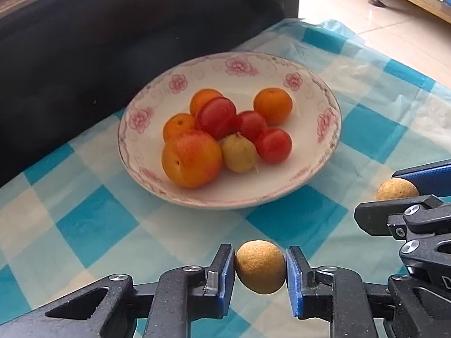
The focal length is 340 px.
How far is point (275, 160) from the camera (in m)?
0.259
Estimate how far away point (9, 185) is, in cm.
26.3
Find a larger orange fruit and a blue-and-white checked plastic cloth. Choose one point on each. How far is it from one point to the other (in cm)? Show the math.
Larger orange fruit: pixel (191, 159), depth ~ 22.9 cm
Blue-and-white checked plastic cloth: pixel (73, 222), depth ~ 24.3 cm
Difference in the image plane ~ 11.6 cm
Depth difference = 24.3 - 22.9 = 1.4 cm
Straight-line distance = sqrt(difference in the image plane**2 + depth difference**2) = sqrt(11.6**2 + 1.4**2) = 11.7 cm
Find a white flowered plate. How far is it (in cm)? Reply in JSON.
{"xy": [239, 75], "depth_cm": 32.6}
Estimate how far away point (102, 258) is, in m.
0.225
